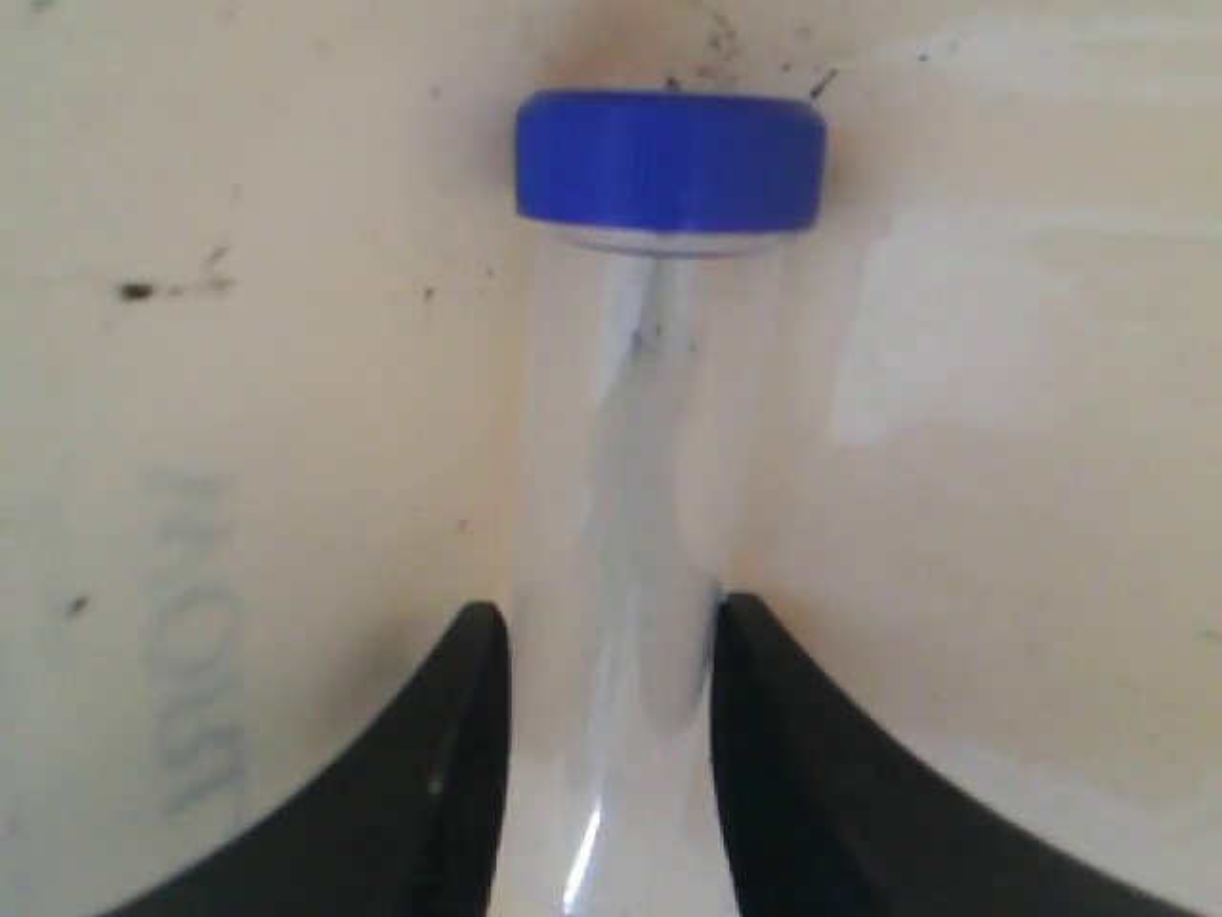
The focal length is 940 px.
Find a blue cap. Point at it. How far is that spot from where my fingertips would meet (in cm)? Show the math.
Where the fingertips would meet: at (604, 668), depth ≈ 12.0 cm
Blue cap: at (617, 161), depth ≈ 8.6 cm
Forward = object depth - fingertip depth = 8.6 - 12.0 = -3.4 cm
Right of the fingertips ≈ 0.1 cm
Down from the fingertips ≈ -5.5 cm
Straight-line distance = √(forward² + right² + down²) = √((-3.4)² + 0.1² + (-5.5)²) = 6.5 cm
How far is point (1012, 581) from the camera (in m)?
0.117
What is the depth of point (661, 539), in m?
0.108
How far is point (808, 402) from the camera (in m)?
0.119
